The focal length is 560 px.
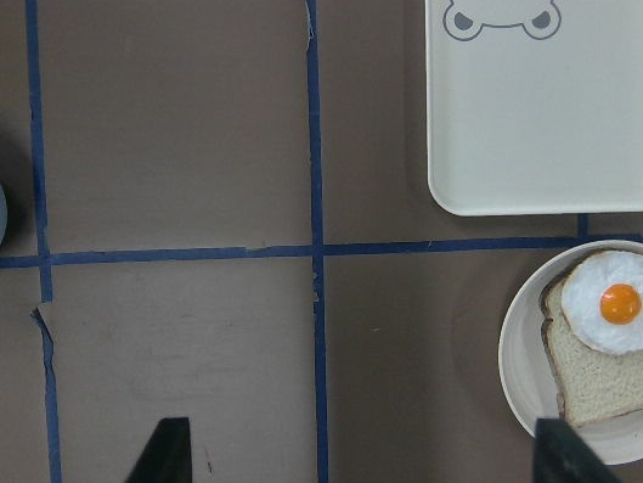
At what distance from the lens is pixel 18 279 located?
0.496 metres

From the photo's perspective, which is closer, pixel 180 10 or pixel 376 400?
pixel 180 10

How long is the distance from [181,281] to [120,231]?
69mm

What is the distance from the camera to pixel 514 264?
0.513m

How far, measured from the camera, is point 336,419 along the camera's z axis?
1.696ft

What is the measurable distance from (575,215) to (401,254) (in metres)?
0.162

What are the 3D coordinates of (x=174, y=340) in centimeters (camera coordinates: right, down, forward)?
(-13.2, 8.8, 50.6)

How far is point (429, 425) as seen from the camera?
20.51 inches

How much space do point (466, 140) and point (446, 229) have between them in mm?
81

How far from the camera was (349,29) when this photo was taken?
491 millimetres

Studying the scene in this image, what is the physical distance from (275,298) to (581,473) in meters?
0.397

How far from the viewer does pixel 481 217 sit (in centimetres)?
50.8

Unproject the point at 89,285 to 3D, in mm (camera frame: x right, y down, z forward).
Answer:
(-206, 39, 499)

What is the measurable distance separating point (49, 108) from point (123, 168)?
0.269ft

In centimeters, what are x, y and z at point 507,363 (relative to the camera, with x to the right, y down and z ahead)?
(16.6, 10.8, 50.6)

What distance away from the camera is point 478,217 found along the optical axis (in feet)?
1.667

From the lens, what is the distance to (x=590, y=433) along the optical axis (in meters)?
0.518

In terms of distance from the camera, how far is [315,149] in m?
0.498

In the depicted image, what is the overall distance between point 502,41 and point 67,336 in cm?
46.7
